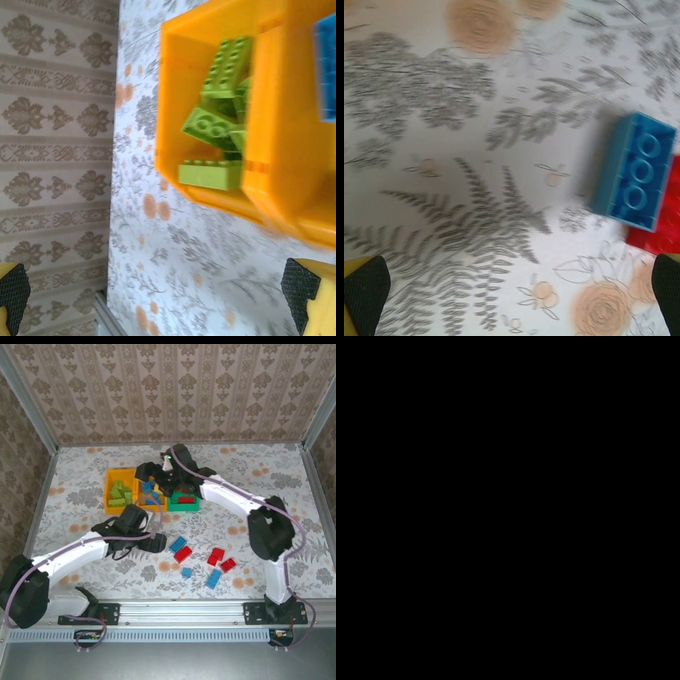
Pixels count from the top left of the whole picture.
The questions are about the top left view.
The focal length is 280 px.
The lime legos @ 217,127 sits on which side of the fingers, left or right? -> right
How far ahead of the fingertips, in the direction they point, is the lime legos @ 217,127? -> 183 millimeters
